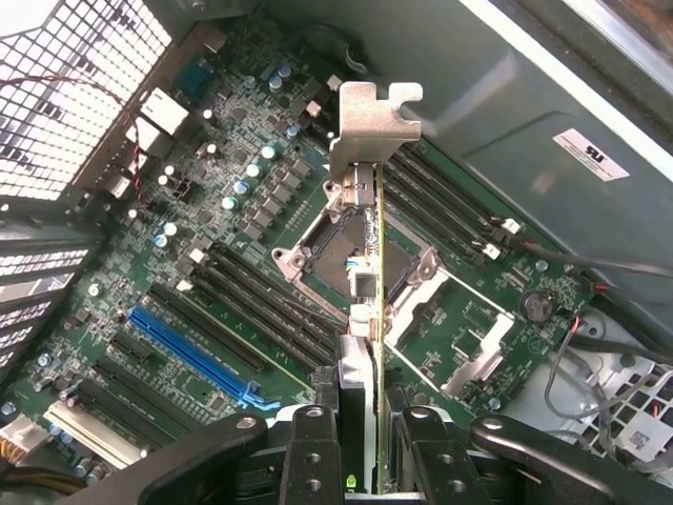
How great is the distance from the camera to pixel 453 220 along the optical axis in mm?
274

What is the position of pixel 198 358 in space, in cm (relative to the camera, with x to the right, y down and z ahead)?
(-9.1, 6.6, 27.3)

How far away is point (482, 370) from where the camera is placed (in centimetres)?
23.0

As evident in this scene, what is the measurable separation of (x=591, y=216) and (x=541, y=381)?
0.136 meters

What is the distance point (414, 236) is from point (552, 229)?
89mm

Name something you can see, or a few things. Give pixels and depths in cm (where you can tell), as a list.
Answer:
- bare processor socket [327,258]: 27.4 cm
- silver end bracket [373,117]
- grilled case wall [63,95]: 18.5 cm
- small capacitors [251,170]: 26.6 cm
- loose wires [603,398]
- graphics card [365,300]

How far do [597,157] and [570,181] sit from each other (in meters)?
0.033

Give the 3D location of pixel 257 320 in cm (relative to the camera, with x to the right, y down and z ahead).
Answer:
(-5.2, 4.1, 27.4)

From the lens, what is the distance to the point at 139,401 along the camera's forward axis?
0.278m

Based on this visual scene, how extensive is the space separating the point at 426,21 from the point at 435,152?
109mm

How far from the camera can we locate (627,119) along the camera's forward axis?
0.128 meters

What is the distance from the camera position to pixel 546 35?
125mm

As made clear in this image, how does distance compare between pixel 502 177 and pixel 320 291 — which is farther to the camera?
pixel 320 291

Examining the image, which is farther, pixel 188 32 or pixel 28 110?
pixel 188 32

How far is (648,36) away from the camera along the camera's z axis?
0.293 metres

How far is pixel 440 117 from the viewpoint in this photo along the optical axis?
0.241m

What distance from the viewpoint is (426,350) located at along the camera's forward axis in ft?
0.927
